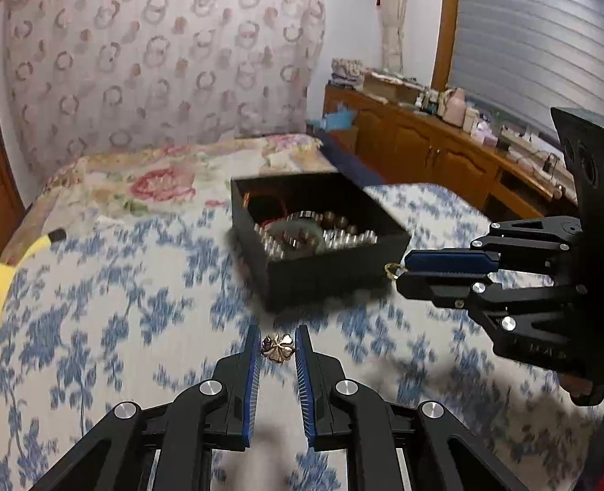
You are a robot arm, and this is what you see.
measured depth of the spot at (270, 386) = 17 cm
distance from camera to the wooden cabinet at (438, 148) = 134 cm
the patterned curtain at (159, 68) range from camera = 139 cm
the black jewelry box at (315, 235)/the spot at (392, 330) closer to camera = the spot at (392, 330)
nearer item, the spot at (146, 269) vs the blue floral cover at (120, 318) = the blue floral cover at (120, 318)
